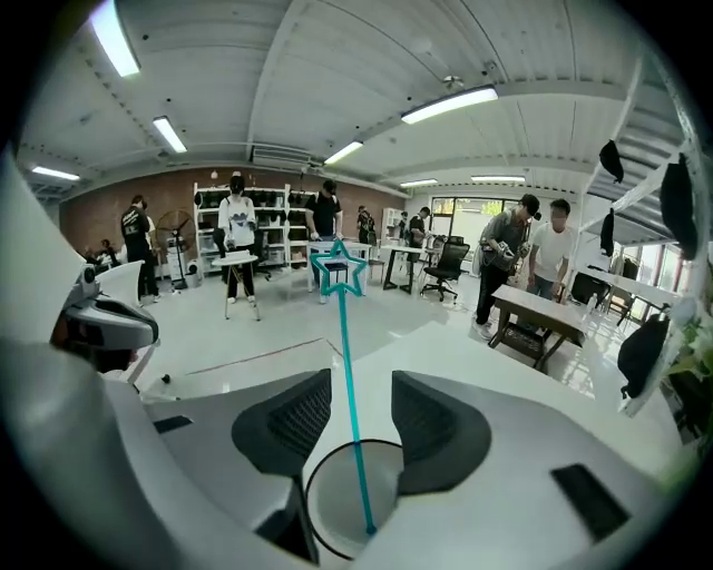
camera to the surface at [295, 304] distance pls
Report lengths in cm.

238.1 cm

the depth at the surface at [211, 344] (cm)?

133.5 cm

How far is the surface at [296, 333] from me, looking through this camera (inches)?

68.0 in

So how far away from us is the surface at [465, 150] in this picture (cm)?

276.5 cm

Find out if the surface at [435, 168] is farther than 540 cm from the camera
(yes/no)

No

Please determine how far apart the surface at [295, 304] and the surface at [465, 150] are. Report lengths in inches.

183.9 in

